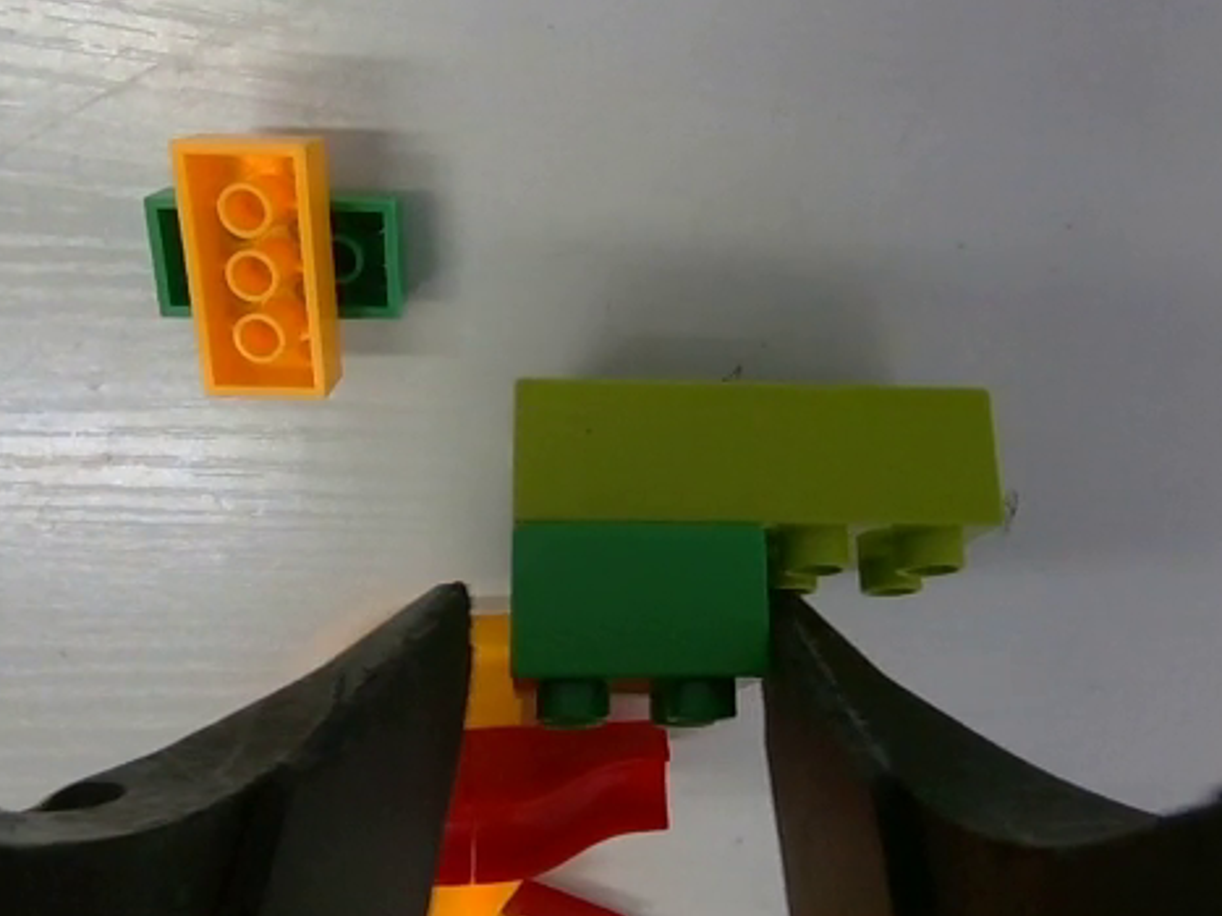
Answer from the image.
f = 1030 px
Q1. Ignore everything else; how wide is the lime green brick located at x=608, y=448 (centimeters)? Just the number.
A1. 1.8

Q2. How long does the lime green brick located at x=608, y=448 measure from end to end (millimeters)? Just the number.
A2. 63

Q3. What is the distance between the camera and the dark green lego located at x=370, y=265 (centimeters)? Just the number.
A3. 14.1

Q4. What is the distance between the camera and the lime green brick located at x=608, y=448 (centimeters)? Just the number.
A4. 13.2

